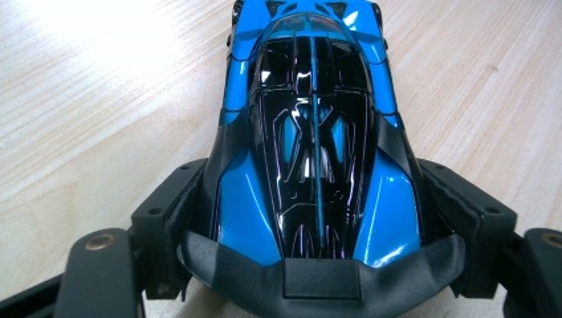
1. Which is further off, pixel (135, 135) or the car located at (312, 133)?
Pixel (135, 135), it's more distant.
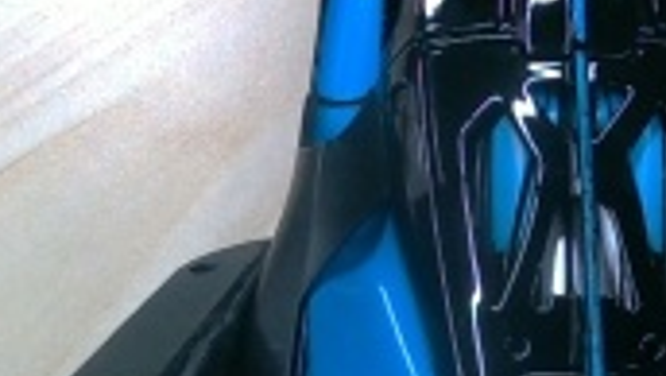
2. Which is further off, pixel (211, 176) or pixel (602, 234)?
Pixel (211, 176), it's more distant.
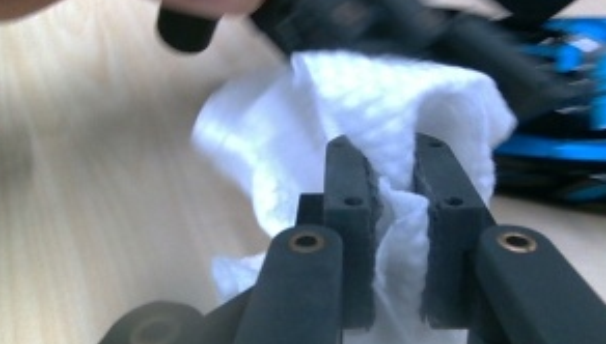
3. Which is further off, pixel (111, 137) or pixel (393, 123)?
Pixel (111, 137), it's more distant.
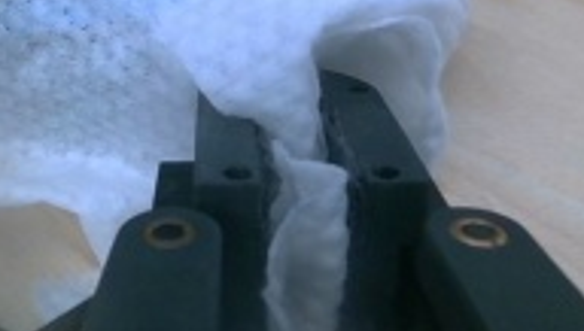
4. Which is further off, the white wet wipe located at (190, 71) or pixel (1, 259)?
Pixel (1, 259), it's more distant.
